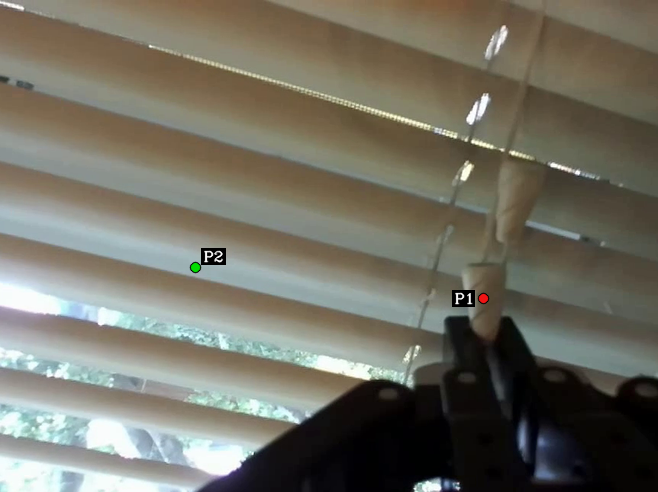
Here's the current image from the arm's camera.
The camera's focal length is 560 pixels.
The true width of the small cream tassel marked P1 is 1.1 centimeters.
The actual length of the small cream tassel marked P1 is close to 2.3 centimeters.
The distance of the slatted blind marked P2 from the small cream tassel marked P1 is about 8.8 centimeters.
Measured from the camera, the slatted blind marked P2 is 17.4 centimeters away.
